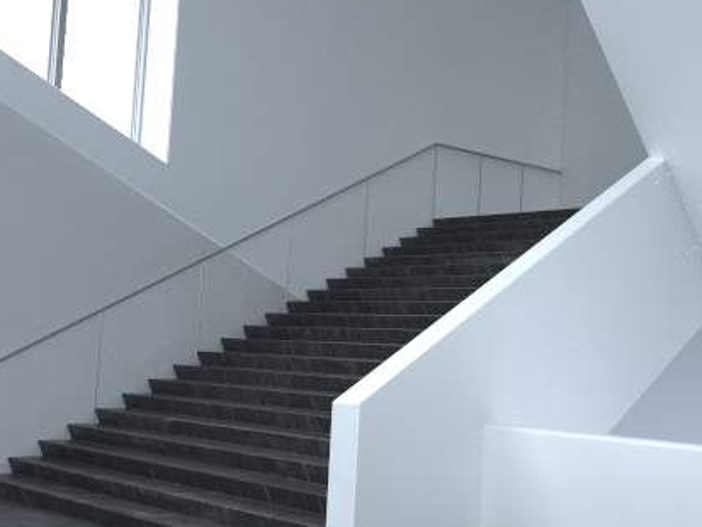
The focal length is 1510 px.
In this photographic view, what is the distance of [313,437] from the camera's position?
13340 millimetres

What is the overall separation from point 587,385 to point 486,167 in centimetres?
964

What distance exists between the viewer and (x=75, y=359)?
1692 cm

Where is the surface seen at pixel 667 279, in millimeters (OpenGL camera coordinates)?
(3231, -165, -15295)

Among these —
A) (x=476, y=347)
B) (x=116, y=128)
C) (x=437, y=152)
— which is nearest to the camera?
(x=476, y=347)

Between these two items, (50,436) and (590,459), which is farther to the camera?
(50,436)

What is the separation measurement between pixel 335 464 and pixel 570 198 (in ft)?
47.7

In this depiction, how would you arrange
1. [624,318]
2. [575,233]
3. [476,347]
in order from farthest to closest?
[624,318], [575,233], [476,347]

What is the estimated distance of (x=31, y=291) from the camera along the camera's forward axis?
1646cm

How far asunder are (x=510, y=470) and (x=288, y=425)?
134 inches

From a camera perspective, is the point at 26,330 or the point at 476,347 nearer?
the point at 476,347

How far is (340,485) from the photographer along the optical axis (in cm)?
1032

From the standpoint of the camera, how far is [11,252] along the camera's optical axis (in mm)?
16246

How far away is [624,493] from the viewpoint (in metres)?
10.5

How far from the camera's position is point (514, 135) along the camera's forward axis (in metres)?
23.4

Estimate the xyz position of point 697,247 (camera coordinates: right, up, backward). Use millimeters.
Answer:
(3735, 172, -16087)

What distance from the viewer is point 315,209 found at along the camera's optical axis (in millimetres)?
19904

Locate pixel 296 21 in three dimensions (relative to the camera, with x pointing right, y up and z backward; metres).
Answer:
(-0.71, 3.17, -19.61)

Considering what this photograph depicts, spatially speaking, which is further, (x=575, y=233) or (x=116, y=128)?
(x=116, y=128)

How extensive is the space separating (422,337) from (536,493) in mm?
1436

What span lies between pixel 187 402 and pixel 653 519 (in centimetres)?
693

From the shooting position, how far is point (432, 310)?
1689 cm

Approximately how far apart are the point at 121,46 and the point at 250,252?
3003 mm
